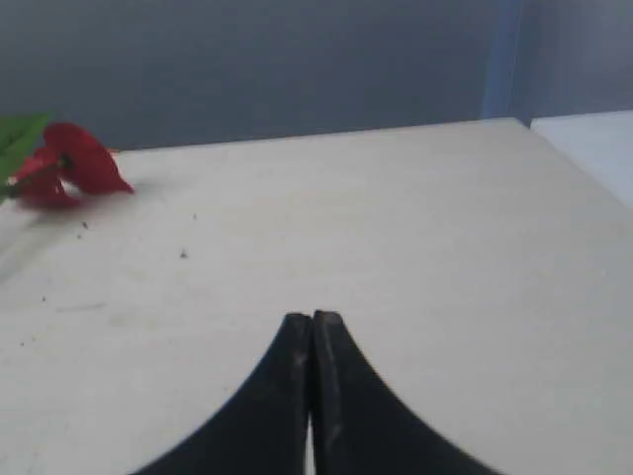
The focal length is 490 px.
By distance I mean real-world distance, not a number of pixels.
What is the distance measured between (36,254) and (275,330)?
0.255 meters

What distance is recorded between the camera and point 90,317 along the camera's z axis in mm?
391

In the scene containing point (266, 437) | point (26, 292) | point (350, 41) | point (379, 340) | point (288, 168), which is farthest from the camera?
point (350, 41)

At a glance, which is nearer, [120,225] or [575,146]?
[120,225]

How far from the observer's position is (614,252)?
43.3 cm

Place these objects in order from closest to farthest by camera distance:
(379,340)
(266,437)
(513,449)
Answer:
(266,437) → (513,449) → (379,340)

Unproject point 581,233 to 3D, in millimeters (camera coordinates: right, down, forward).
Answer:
(247, 15, 457)

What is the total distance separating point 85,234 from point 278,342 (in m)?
0.447

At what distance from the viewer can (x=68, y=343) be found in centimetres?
36.9

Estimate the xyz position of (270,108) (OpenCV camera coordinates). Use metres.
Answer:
(-0.083, -0.203, 0.911)

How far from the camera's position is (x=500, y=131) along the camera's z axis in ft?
2.127

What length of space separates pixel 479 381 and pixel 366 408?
0.283 m

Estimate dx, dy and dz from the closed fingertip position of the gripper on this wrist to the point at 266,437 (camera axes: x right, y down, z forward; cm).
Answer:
(-0.6, -0.2, -5.3)

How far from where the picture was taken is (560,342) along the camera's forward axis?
352 mm

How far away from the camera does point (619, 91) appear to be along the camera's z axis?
2.514 feet

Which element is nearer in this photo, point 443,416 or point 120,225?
point 443,416

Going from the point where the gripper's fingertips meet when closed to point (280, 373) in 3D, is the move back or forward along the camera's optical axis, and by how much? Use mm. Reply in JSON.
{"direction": "back", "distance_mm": 34}

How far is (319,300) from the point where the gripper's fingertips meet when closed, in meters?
0.278

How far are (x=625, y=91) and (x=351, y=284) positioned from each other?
0.622m

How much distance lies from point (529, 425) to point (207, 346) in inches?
8.70

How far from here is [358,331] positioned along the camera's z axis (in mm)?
367

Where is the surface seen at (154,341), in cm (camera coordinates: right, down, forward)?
(-12.0, 9.3, 36.7)

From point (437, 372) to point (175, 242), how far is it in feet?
0.879

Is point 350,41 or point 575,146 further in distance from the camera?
point 350,41

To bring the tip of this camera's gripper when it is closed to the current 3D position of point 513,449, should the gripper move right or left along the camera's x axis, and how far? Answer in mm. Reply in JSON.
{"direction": "right", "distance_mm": 117}

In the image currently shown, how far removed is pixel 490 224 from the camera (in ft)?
1.555

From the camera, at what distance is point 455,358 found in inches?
13.52
